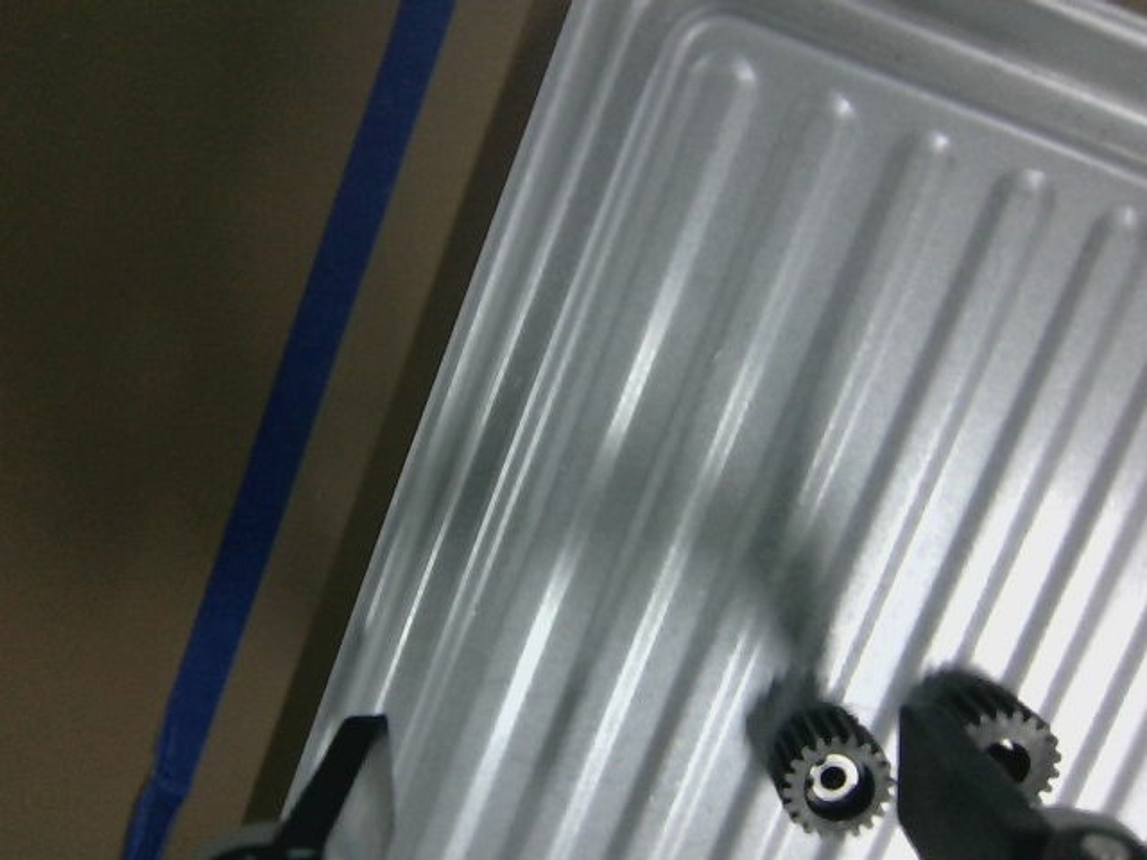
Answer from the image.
the bearing gear located at (830,769) width	0.8 in
dist the bearing gear located at (830,769) to the ribbed metal tray located at (791,395)	2.8 in
